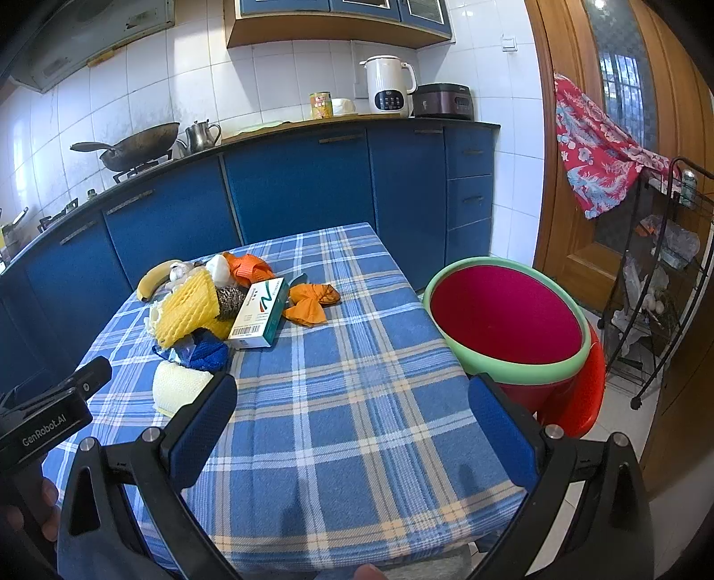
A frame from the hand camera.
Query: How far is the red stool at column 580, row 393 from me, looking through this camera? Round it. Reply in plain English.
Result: 10 inches or so.
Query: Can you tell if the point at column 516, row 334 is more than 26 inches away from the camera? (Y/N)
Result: N
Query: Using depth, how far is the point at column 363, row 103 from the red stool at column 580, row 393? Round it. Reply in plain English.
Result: roughly 59 inches
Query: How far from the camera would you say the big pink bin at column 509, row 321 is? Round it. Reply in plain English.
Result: Approximately 17 inches.
